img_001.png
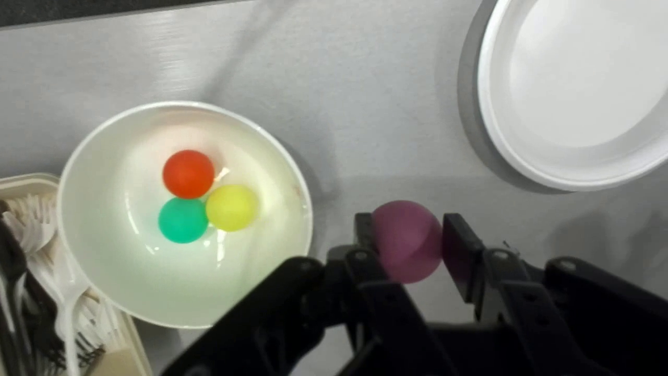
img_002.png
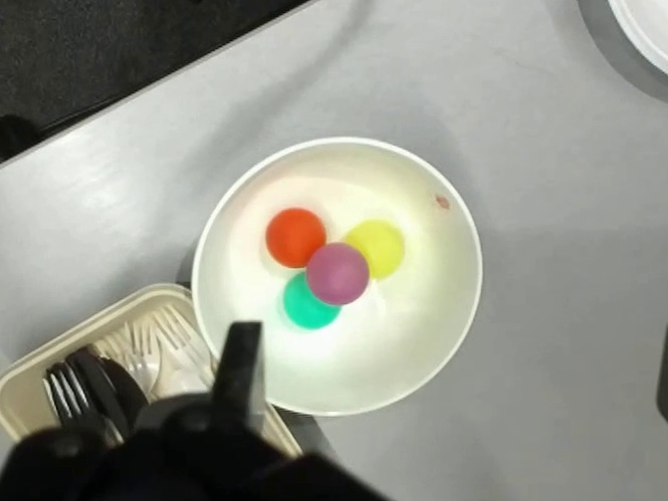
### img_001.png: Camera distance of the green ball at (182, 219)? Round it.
In camera coordinates, the green ball at (182, 219) has a depth of 12 inches.

